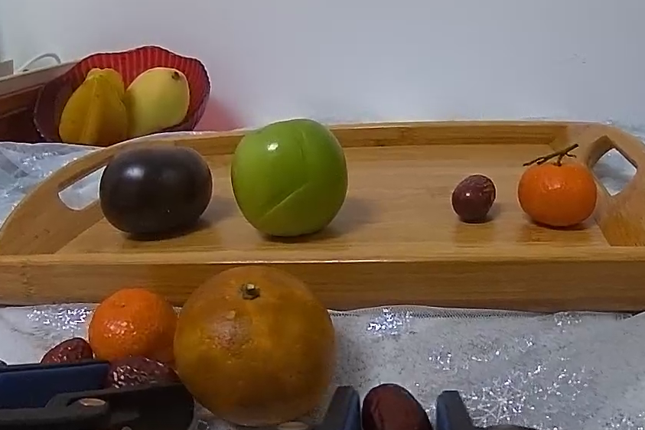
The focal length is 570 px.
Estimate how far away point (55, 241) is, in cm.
29.6
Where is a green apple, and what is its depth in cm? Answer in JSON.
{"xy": [288, 167], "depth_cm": 25.7}
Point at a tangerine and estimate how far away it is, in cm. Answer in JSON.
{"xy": [131, 322], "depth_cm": 19.5}
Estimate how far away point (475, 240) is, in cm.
27.3
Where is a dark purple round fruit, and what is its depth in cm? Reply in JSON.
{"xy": [152, 190], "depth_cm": 28.3}
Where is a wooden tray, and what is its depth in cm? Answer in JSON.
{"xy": [382, 229], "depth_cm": 29.1}
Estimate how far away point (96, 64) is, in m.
0.660
